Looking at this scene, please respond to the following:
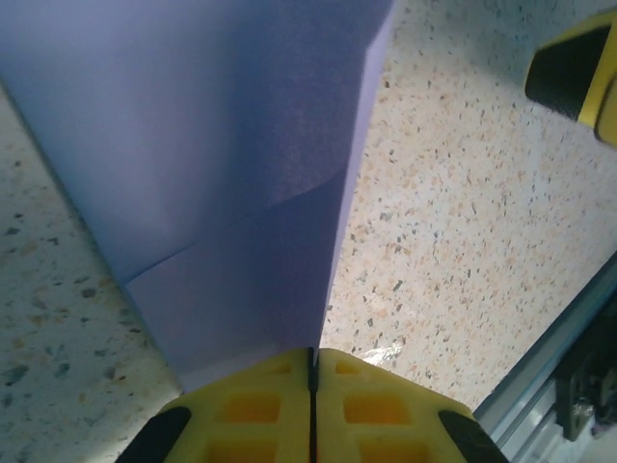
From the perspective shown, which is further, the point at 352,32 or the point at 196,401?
the point at 352,32

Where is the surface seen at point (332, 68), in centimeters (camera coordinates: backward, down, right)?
(-10.8, -4.7, 0.7)

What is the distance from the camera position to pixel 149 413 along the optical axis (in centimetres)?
9.4

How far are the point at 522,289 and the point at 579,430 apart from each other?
0.165m

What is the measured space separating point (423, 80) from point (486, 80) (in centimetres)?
4.1

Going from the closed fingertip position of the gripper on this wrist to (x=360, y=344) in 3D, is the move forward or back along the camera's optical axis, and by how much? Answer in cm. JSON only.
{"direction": "forward", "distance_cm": 4.3}

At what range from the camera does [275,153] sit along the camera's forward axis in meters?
0.102

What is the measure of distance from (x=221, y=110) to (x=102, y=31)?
0.028 meters

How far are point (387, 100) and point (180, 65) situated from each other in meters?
0.068

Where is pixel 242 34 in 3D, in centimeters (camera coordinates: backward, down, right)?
(-9.1, -4.8, -1.6)

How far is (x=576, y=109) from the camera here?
0.126 metres

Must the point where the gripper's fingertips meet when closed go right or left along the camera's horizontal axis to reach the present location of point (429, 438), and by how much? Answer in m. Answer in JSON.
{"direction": "right", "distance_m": 0.017}

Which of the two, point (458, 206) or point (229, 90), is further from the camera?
point (458, 206)

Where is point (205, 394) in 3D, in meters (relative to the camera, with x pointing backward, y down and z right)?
(-0.067, 0.029, -0.018)

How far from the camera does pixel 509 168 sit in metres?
0.178

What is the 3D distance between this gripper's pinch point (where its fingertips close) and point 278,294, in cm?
2.4

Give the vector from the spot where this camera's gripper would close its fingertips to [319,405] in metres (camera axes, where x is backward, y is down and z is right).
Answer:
(0.029, -0.004, 0.001)

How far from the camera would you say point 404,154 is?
134 mm

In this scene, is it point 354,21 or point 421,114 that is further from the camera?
point 421,114

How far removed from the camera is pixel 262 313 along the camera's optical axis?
0.106 m

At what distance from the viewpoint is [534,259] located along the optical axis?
8.27 inches

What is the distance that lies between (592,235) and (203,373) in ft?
0.915

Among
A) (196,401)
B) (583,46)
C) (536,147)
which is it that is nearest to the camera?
(196,401)

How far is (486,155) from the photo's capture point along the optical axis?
6.49 inches

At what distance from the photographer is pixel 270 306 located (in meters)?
0.107

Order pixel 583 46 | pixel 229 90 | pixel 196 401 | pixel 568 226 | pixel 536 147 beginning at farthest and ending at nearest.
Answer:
pixel 568 226, pixel 536 147, pixel 583 46, pixel 229 90, pixel 196 401

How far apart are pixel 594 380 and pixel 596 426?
0.092m
